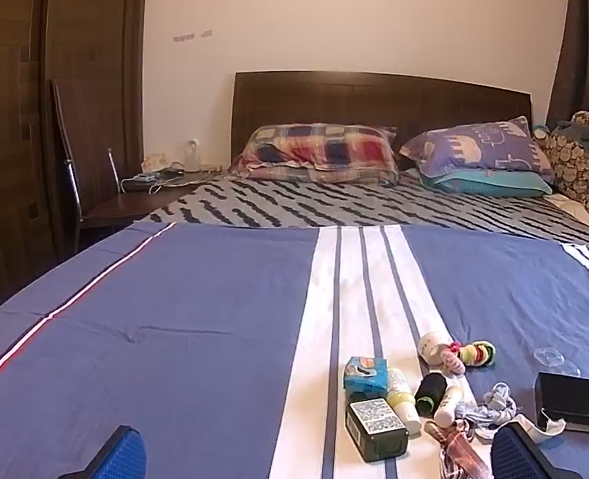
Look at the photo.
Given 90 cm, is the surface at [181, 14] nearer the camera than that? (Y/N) N
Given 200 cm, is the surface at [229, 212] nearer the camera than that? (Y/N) Y
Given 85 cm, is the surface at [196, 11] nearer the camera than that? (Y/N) N
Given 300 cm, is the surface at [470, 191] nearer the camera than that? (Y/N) Y
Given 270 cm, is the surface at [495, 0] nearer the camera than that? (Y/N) Y
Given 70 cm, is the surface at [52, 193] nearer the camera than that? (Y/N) N
